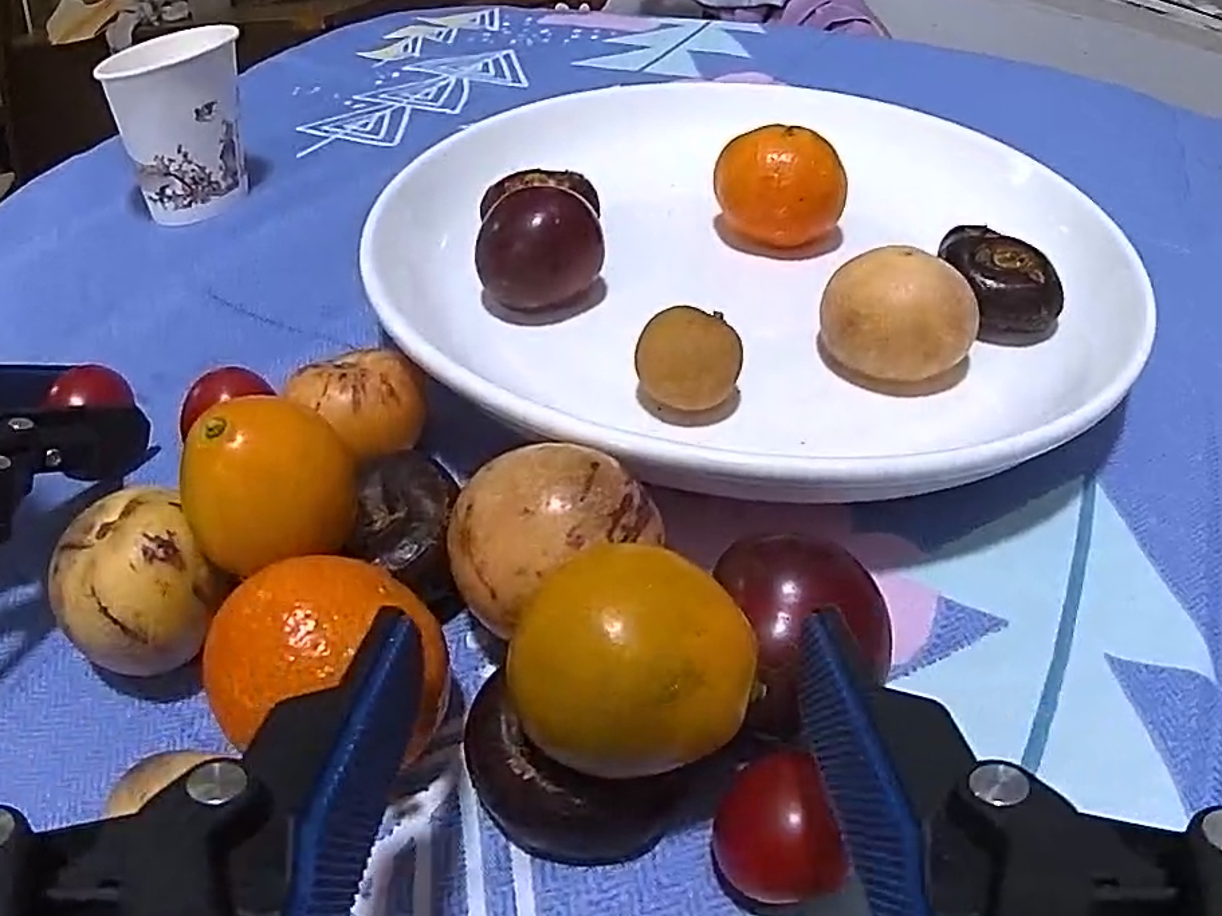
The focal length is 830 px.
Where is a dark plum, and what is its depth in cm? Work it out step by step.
Location: (538, 248)
Edge pixels: (476, 248), (604, 248)
Size in pixels = 604 - 476 = 128 px
True size ≈ 3.9 cm
Distance = focal length × true size / size in pixels = 830 × 3.9 / 128 = 25.3 cm
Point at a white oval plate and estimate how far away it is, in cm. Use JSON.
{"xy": [1079, 252], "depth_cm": 25.5}
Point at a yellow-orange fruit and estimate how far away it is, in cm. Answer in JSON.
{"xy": [632, 657], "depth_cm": 11.4}
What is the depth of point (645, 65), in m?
0.49
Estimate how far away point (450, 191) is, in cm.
29.5
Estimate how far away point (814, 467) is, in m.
0.16
